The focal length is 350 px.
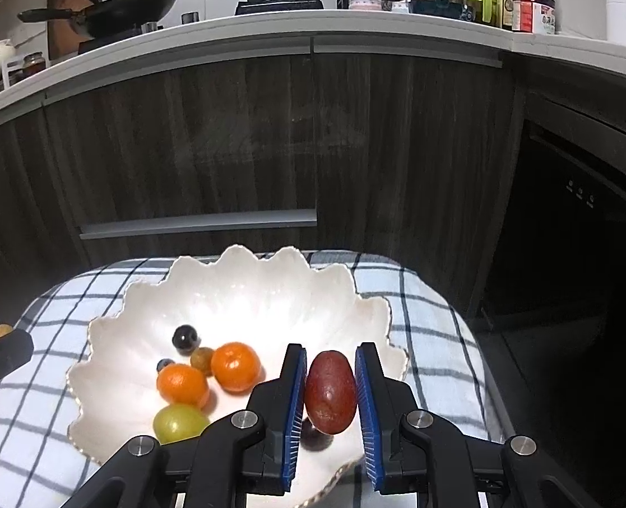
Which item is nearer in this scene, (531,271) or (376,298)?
(376,298)

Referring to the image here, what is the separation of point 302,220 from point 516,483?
2.196 ft

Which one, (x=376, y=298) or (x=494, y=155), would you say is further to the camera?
(x=494, y=155)

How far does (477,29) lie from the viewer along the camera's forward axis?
18.20 inches

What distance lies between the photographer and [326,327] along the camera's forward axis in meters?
0.329

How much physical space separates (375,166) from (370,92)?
5.68 inches

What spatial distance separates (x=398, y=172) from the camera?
0.651 m

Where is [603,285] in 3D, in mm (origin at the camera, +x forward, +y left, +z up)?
(362, -413, -44)

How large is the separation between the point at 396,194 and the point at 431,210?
89mm

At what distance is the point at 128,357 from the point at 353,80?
54.2cm

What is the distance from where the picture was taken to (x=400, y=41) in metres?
0.507

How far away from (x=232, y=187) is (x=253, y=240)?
12.6 centimetres

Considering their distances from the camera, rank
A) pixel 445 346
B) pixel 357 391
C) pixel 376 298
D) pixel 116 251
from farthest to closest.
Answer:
pixel 116 251 → pixel 445 346 → pixel 376 298 → pixel 357 391

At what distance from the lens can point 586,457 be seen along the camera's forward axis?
1.147 ft

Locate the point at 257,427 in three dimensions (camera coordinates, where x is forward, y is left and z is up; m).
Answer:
(0.071, 0.013, -0.039)

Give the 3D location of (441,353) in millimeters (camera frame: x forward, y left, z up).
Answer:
(315, -127, -98)

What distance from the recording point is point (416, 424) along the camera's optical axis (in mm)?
71

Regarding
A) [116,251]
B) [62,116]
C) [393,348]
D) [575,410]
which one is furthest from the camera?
[116,251]

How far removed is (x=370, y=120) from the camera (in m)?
0.593

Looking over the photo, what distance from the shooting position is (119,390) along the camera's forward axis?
26.7 cm

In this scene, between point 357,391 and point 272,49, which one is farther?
point 272,49

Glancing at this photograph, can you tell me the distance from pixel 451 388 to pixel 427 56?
1.763ft

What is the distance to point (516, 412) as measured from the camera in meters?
0.601
